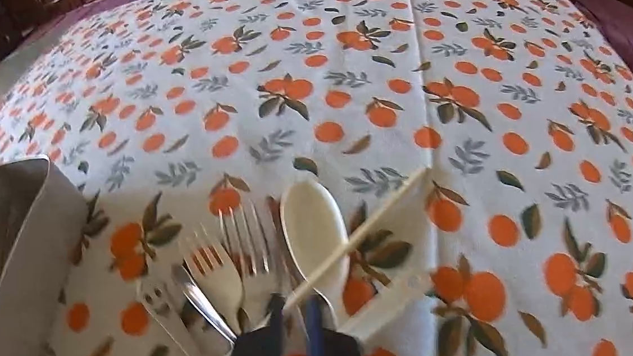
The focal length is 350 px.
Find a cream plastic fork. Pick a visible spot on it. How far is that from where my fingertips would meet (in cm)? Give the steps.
Where the fingertips would meet: at (298, 316), depth ≈ 12.9 cm
Cream plastic fork: at (211, 267), depth ≈ 19.7 cm
Forward = object depth - fingertip depth = 19.7 - 12.9 = 6.8 cm
Right of the fingertips ≈ -5.0 cm
Down from the fingertips ≈ -1.0 cm
Straight-line distance = √(forward² + right² + down²) = √(6.8² + (-5.0)² + (-1.0)²) = 8.5 cm
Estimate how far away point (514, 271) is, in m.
0.165
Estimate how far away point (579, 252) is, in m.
0.160
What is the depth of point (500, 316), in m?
0.154
